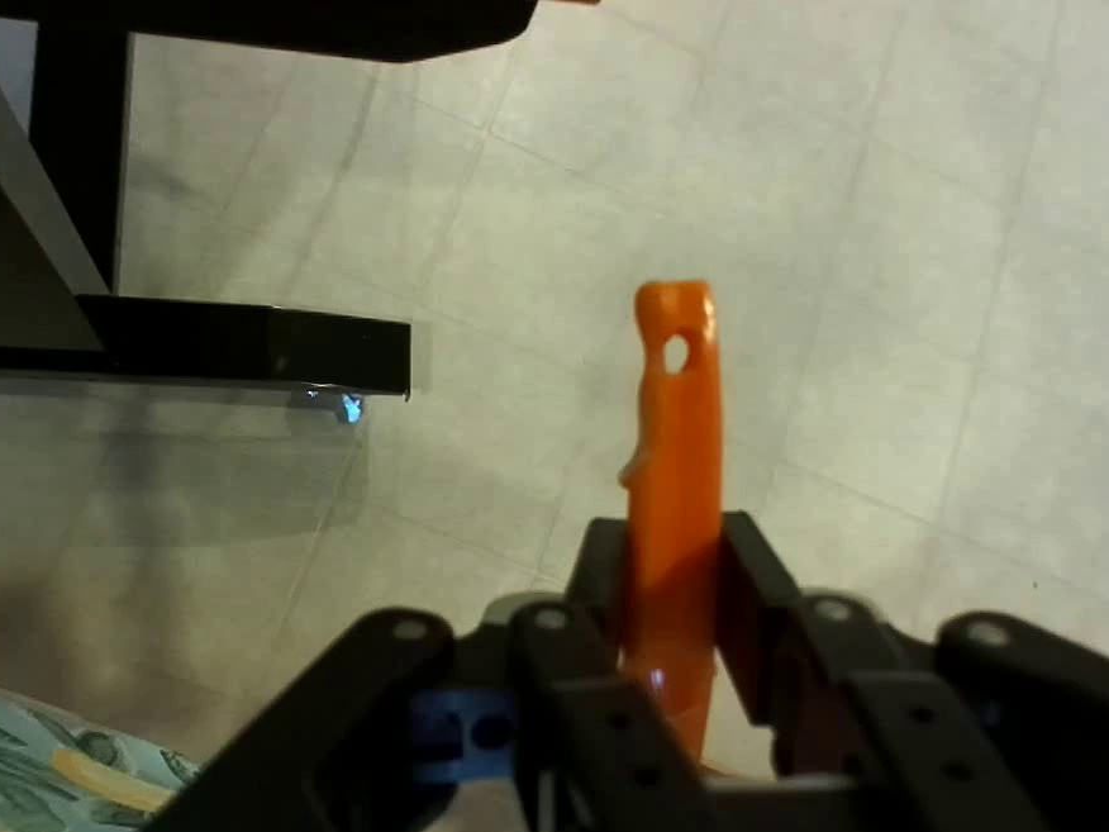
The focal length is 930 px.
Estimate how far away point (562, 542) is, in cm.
103.3
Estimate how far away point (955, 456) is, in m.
1.158
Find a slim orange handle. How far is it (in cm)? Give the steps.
Location: (676, 466)
Edges: (628, 518), (721, 520)
Size in pixels = √((721 − 628)² + (520 − 518)²) = 93 px
Physical size ≈ 1.6 cm
Distance from the camera = focal length × physical size / size in pixels = 930 × 1.6 / 93 = 16.0 cm
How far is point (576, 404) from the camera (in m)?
1.066
